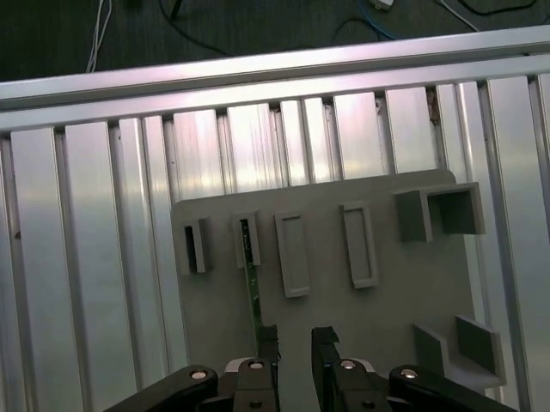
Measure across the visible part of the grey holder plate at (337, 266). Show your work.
Actual span ~ 20.5 cm
Edges: (185, 313), (468, 277)
Span in pixels = sqrt((468 - 185)**2 + (313 - 277)**2) = 285 px
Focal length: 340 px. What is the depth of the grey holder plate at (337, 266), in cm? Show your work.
Distance = focal length * actual span / span in pixels = 340 * 20.5 / 285 = 24.5 cm
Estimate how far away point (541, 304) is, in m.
0.25
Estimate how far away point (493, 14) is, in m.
1.12
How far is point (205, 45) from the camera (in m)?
1.08
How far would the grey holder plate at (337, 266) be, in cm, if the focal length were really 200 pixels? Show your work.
Distance = focal length * actual span / span in pixels = 200 * 20.5 / 285 = 14.4 cm
